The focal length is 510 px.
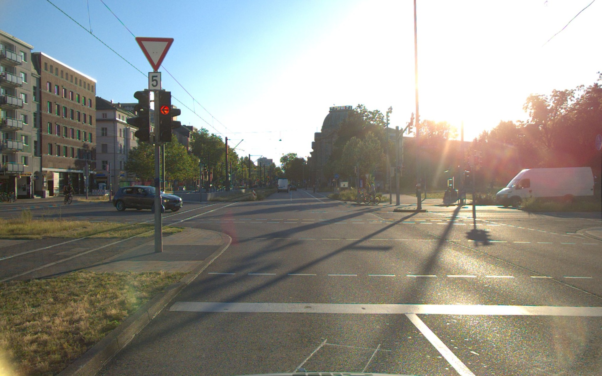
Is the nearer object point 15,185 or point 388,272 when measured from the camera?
point 388,272

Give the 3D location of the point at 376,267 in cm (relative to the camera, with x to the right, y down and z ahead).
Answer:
(135, 150, 967)

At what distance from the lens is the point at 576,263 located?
10.5 metres

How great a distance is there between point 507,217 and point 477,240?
10.4 meters

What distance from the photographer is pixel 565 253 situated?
39.4 ft

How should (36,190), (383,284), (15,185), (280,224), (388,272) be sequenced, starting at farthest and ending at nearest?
1. (36,190)
2. (15,185)
3. (280,224)
4. (388,272)
5. (383,284)

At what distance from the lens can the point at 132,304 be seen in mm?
6105

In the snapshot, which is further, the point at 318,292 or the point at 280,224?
the point at 280,224

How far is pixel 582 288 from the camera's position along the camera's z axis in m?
7.87

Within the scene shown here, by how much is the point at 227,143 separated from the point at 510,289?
57.7 metres

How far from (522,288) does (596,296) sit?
1.00 metres

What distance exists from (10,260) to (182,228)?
24.2ft

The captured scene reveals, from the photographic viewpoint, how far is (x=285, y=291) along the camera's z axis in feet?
24.4

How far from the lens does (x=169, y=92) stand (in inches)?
443

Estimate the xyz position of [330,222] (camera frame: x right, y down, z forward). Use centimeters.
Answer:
(101, 150, 2115)

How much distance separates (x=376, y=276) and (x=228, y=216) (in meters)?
16.4

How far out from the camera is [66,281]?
26.3 feet

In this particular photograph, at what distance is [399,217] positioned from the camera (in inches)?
955

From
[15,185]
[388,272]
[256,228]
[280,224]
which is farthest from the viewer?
[15,185]

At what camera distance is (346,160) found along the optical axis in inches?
2856

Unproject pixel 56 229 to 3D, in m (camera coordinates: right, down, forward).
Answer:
(-7.92, 1.34, 16.07)

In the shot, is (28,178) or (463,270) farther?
(28,178)

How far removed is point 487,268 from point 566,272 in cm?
140
